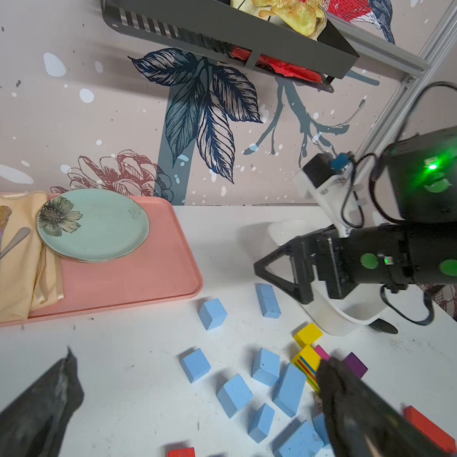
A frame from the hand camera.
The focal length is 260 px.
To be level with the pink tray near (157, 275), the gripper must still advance 307 mm.
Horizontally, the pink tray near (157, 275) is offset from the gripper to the left.
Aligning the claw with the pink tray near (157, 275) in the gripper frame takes 67 mm to the left and 196 mm down.
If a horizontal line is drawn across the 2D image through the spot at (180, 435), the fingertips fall above it.
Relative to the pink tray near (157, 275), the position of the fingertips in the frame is lower.
